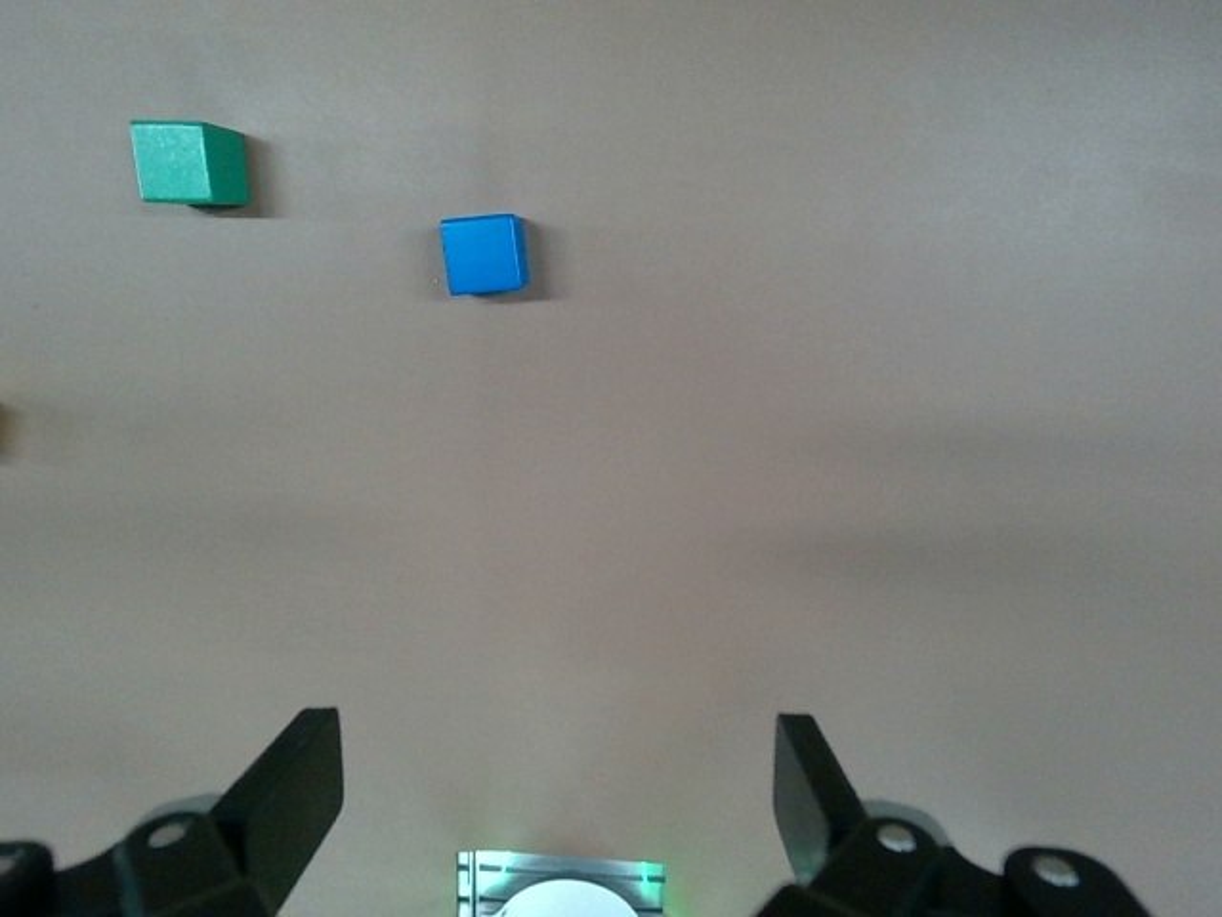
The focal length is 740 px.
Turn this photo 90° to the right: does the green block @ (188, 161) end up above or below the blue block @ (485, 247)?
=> Above
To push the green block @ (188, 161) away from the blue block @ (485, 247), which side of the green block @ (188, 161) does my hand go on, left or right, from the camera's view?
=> Right
